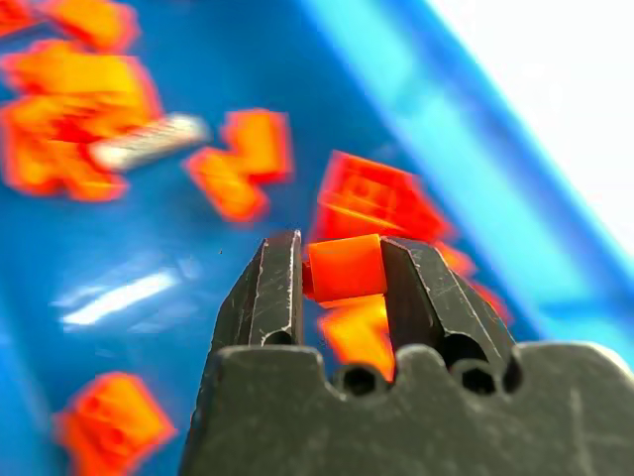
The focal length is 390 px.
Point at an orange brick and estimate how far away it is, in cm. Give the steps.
Position in the image: (346, 266)
Opposite edges: (311, 273), (383, 263)
Size in pixels = sqrt((383 - 311)**2 + (273 - 263)**2) = 73 px
Actual size ~ 1.9 cm
Depth = focal length * actual size / size in pixels = 390 * 1.9 / 73 = 10.2 cm
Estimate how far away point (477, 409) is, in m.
0.05
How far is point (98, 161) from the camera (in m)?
0.17
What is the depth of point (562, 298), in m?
0.16
